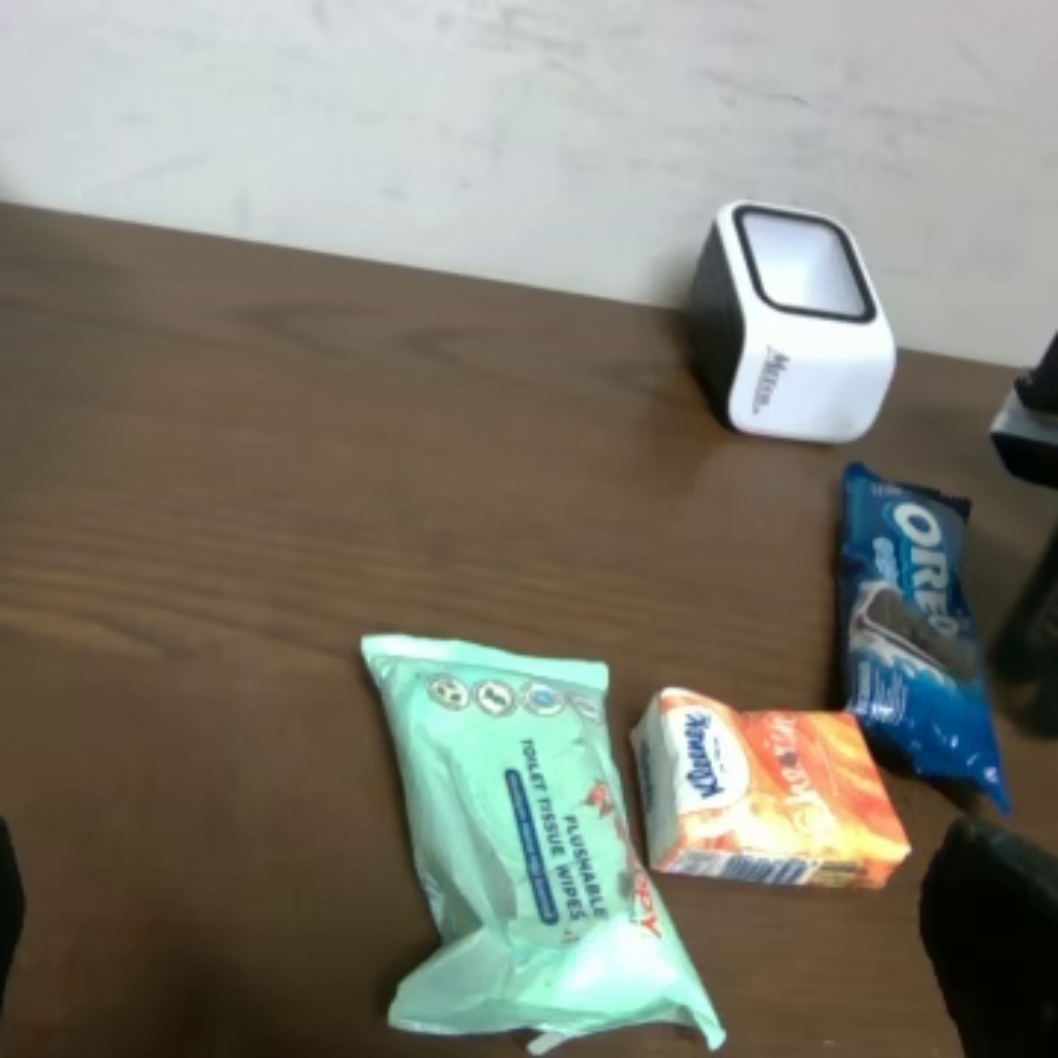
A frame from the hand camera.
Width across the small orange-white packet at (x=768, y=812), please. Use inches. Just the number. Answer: 2.1
